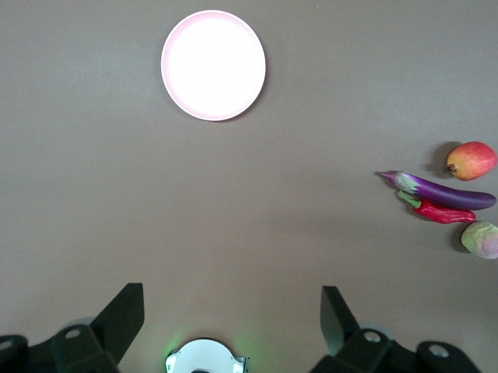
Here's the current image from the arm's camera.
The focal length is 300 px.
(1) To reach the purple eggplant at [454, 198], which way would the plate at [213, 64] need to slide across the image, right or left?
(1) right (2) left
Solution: (1)
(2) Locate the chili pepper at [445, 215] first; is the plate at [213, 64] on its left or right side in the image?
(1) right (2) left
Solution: (2)
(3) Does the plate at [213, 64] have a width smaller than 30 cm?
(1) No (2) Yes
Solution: (2)
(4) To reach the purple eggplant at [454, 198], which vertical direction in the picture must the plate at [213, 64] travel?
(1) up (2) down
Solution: (2)
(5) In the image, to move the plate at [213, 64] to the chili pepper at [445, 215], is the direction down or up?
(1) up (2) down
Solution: (2)
